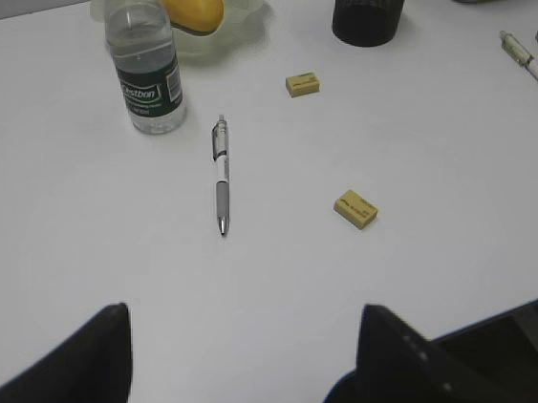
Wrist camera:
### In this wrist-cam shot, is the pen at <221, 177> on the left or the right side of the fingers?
From what I can see, left.

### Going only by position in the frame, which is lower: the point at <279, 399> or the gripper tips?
In the frame, the point at <279, 399> appears lower than the gripper tips.

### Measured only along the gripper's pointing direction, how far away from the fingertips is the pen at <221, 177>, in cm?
32.2 centimeters ahead.

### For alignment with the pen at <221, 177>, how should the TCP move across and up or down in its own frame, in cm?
It's 1.6 centimeters left and 5.5 centimeters down.

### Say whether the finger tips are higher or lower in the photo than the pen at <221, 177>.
The finger tips are lower in the photo.

